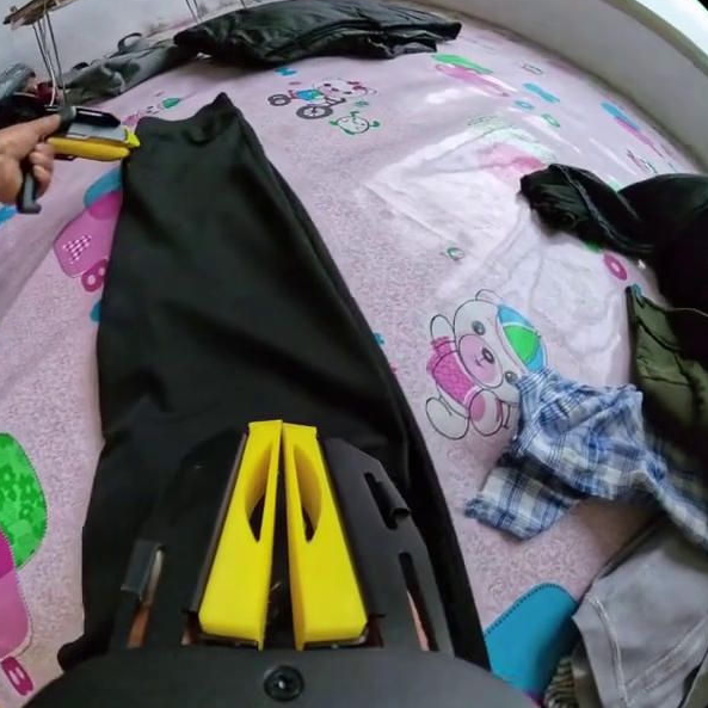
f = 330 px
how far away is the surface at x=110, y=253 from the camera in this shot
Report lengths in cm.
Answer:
27.8 centimeters
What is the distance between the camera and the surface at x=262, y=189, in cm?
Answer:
30.8 centimeters
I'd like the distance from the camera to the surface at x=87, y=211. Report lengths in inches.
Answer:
13.1 inches
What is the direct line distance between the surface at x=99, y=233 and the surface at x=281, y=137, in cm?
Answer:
25.7 centimeters
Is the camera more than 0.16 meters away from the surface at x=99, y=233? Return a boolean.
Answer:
true
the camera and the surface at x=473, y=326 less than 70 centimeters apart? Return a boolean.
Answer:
true
